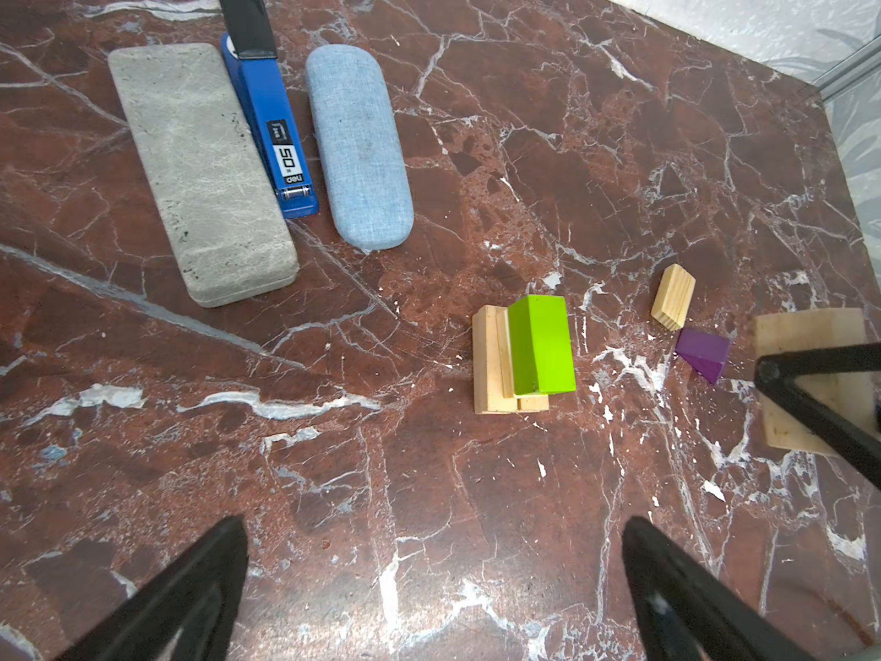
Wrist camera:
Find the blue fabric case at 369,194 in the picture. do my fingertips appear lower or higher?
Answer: lower
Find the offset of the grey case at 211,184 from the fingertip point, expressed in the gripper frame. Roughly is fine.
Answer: left 14 cm; up 6 cm; forward 19 cm
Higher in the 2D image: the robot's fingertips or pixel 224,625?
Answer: the robot's fingertips
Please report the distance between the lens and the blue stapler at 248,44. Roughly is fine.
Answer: about 25 cm
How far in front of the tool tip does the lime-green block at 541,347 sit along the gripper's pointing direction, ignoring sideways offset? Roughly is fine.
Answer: about 15 cm
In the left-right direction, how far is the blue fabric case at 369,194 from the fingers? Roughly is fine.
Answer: left 5 cm
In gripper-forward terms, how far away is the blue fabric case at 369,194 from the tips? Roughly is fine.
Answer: about 22 cm
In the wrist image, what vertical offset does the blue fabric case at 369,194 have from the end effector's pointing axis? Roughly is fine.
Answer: up 5 cm
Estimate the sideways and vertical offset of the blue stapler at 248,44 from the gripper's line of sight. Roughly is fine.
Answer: left 12 cm; up 14 cm
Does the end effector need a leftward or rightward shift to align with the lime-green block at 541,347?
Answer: right
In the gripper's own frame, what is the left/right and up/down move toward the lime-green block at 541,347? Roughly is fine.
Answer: right 7 cm; down 3 cm
